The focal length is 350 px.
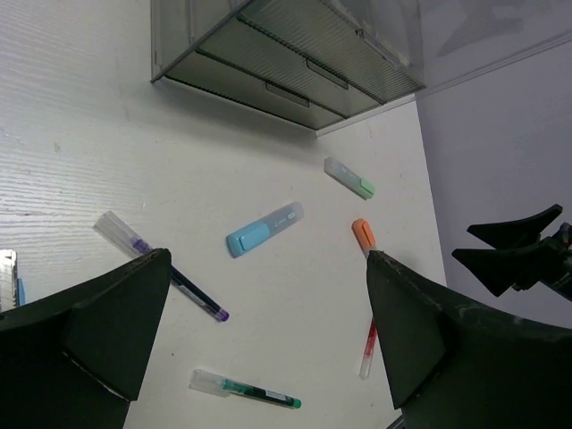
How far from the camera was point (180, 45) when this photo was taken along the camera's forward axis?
288 millimetres

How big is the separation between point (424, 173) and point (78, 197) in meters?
0.744

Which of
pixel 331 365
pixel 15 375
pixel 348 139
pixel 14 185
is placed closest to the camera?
pixel 15 375

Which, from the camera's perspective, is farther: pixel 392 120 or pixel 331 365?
pixel 392 120

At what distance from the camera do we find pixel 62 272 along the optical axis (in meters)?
0.236

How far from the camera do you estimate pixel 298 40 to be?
28.8 cm

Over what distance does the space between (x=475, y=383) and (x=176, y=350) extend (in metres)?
0.266

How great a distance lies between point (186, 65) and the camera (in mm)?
305

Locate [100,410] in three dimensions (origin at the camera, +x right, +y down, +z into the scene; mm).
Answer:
(-48, 52, 94)

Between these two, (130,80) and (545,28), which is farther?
(545,28)

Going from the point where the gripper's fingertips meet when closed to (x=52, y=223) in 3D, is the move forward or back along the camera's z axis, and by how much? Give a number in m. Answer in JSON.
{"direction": "forward", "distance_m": 0.087}

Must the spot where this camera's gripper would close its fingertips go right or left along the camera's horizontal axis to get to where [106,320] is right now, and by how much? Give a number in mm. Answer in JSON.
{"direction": "left", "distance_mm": 42}

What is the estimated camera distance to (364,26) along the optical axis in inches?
11.09

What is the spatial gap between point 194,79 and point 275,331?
0.267m

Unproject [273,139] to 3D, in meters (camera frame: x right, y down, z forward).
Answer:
(-0.007, -0.095, 0.427)

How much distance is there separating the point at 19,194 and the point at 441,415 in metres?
0.260

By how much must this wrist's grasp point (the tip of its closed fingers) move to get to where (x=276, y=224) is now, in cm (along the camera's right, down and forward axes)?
(0.3, -0.9, 24.4)

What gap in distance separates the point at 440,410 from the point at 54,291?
0.787ft

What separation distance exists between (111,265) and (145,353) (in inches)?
6.28

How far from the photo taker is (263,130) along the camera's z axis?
0.415 m

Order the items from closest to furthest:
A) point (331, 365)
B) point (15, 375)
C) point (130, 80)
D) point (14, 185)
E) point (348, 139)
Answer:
point (15, 375)
point (14, 185)
point (130, 80)
point (331, 365)
point (348, 139)

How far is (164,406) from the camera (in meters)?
0.273

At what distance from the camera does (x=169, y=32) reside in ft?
0.986

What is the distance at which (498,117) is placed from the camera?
77.8 cm

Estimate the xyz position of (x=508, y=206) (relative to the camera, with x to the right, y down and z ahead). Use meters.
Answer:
(0.499, -0.026, 0.758)

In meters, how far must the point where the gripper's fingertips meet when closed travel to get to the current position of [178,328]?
0.181

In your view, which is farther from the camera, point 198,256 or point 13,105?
point 198,256
